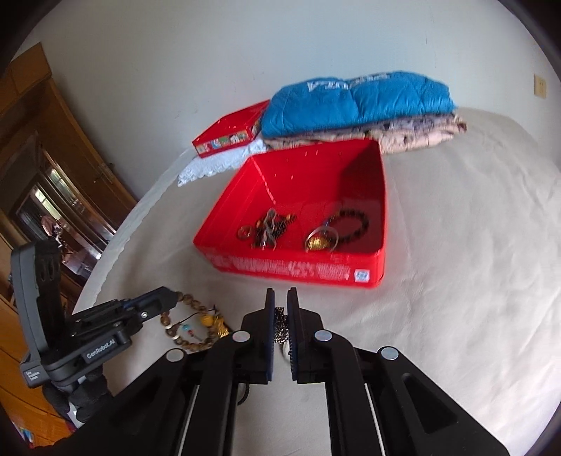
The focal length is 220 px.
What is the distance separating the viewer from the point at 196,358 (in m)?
0.068

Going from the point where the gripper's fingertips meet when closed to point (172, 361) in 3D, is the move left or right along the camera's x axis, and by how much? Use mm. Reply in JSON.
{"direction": "left", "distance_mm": 39}

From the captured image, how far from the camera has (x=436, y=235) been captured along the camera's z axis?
0.229 metres

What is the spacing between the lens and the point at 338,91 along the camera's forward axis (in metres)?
0.404

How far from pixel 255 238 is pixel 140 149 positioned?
1187 millimetres

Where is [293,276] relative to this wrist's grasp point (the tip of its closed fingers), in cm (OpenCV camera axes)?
(1.5, 0.9, 12.6)

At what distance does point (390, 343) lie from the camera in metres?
0.179

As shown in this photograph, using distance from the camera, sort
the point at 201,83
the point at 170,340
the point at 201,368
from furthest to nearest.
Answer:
the point at 201,83
the point at 170,340
the point at 201,368

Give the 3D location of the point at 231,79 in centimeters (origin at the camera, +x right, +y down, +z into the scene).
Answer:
(-18.2, -59.2, 62.2)

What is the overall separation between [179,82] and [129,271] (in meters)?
0.774

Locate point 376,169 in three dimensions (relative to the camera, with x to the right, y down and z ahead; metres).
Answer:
(0.162, -0.117, 0.325)

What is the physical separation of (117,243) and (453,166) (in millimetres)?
935

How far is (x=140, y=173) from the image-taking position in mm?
1195

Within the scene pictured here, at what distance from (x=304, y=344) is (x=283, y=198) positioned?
33.4cm

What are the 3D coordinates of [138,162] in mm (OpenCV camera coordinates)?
(-929, -497, 1123)

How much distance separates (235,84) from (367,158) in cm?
61.9

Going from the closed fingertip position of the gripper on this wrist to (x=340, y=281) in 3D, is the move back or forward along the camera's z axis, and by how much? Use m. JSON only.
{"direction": "forward", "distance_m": 0.103}

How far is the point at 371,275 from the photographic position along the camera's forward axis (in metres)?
0.205

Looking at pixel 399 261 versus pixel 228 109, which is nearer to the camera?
pixel 399 261

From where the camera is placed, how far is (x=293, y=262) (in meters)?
0.230

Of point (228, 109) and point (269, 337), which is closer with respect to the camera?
point (269, 337)

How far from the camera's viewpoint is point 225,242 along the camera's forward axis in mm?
352

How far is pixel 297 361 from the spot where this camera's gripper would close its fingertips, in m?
0.063

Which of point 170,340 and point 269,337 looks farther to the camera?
point 170,340

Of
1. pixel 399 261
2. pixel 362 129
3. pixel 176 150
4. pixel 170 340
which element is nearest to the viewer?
pixel 399 261

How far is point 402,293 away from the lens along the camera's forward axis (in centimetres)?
20.7

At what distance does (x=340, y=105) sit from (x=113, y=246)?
794mm
